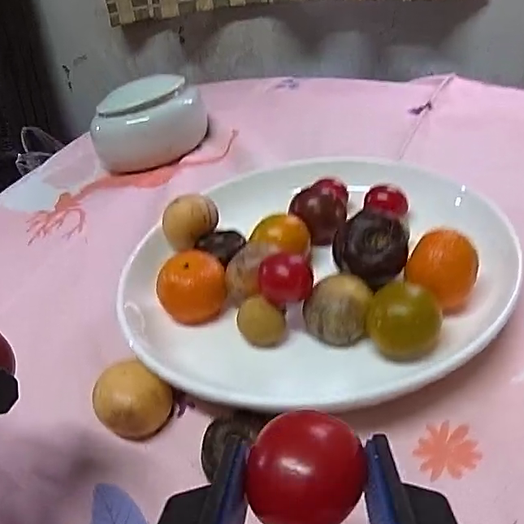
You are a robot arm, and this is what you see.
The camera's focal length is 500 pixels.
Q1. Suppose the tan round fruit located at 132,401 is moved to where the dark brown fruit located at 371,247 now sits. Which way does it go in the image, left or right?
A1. Right.

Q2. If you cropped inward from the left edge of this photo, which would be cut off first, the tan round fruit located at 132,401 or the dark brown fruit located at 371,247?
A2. The tan round fruit.

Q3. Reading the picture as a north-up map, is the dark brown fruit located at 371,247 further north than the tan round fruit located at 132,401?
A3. Yes.

